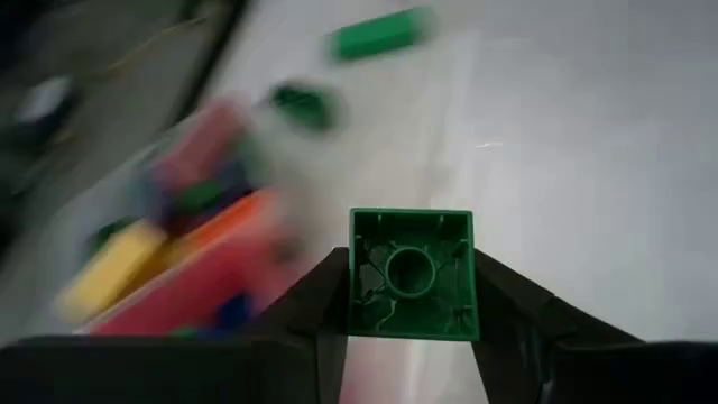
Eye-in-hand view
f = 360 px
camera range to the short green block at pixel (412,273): 9.2cm.
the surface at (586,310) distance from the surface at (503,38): 21.7cm.
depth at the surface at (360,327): 8.8cm.
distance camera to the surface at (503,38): 29.4cm.
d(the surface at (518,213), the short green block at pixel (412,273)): 16.4cm.
